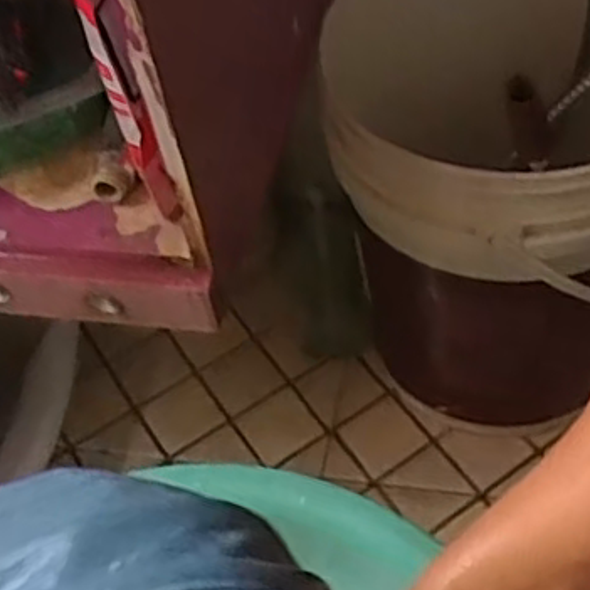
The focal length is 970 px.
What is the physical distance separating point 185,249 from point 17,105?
12.8cm

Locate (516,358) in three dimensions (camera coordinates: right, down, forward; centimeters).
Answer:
(18.9, 5.5, 81.5)

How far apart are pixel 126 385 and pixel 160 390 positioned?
1.45 inches

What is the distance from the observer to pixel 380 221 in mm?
727

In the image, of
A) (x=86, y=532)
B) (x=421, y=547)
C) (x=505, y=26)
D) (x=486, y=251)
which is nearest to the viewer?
(x=86, y=532)

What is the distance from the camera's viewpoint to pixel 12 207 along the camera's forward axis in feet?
1.959

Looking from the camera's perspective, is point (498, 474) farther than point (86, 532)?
Yes

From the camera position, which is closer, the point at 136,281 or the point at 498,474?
the point at 136,281

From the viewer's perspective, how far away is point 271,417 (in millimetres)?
974

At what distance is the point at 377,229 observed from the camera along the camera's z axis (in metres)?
0.740

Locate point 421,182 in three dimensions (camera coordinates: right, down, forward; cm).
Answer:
(8.7, -7.8, 66.1)

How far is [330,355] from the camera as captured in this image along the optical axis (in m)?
1.011

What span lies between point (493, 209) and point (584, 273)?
0.102 meters

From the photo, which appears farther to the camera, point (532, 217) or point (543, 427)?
point (543, 427)

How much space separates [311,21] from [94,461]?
0.470 metres

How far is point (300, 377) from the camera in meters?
0.996

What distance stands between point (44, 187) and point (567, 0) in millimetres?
519

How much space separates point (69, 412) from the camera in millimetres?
995

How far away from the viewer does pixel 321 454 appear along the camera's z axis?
940mm

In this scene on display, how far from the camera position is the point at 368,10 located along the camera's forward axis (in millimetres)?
824

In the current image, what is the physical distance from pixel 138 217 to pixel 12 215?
0.077m

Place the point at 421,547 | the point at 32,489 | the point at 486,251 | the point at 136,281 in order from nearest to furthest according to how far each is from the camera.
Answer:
the point at 32,489, the point at 421,547, the point at 136,281, the point at 486,251

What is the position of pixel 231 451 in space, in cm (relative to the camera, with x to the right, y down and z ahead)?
(-6.1, 15.2, 96.6)
